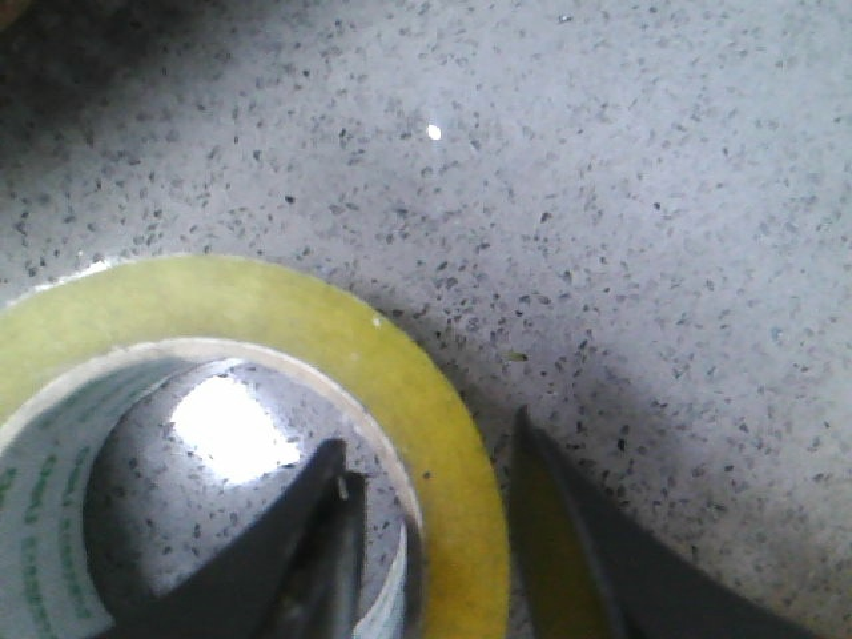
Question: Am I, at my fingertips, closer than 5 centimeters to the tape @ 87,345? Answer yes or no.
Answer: no

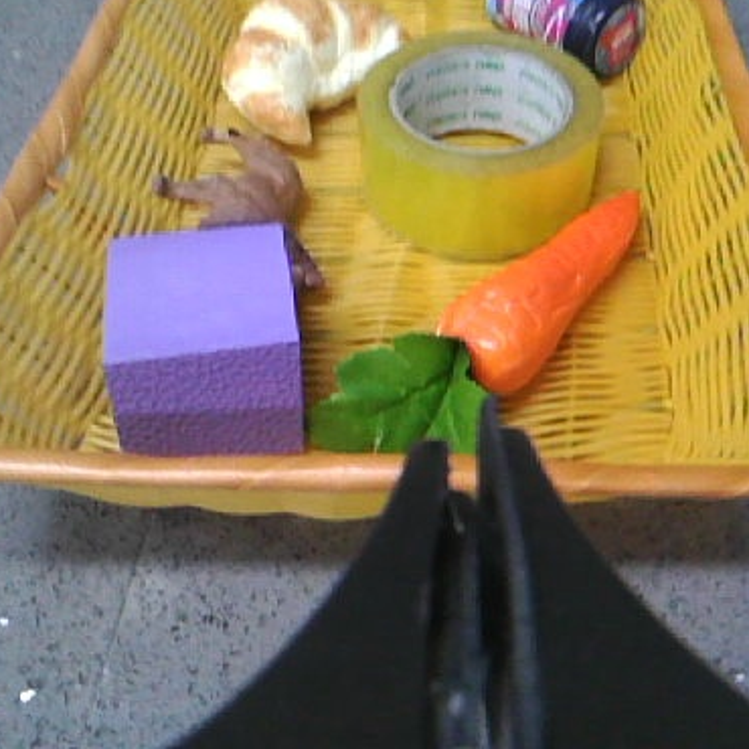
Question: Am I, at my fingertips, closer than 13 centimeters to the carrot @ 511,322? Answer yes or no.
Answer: no

